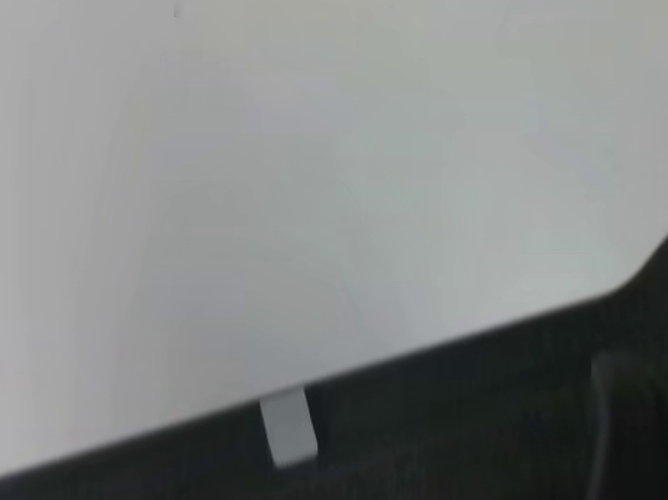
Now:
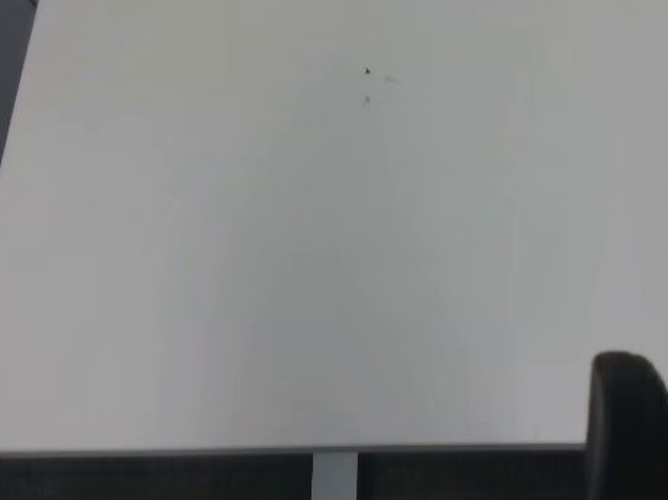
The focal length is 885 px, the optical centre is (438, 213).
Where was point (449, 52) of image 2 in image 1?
out of view
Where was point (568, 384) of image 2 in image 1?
[462, 275]
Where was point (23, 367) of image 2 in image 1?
out of view
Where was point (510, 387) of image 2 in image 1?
[406, 293]
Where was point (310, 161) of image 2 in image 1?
[134, 108]
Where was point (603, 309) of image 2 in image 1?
[480, 190]
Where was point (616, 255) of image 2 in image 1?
[481, 131]
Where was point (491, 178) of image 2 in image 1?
[335, 80]
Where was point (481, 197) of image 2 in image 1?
[329, 103]
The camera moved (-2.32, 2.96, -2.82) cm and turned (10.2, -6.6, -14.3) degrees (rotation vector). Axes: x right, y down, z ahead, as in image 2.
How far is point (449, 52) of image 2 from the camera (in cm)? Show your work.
In image 1: out of view, so can't triangulate
Depth by eye ≈ 56.8 cm
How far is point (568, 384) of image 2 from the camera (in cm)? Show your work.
In image 1: (462, 275)
Lens distortion: small
With the camera's turn undone = (462, 275) rotated by (-10.2, 6.6, 14.3) degrees = (529, 454)
Shift in y = 454 − 384 = 70 px
Pixels from centre = 454 − 213 = 241 px
Depth = (focal length × move down − pixels from centre × move ahead) / shift = (885 × 2.96 − 241 × (-2.82)) / 70 = (2619.6 − (-679.62)) / 70 = 3299.22 / 70 = 47.1 cm
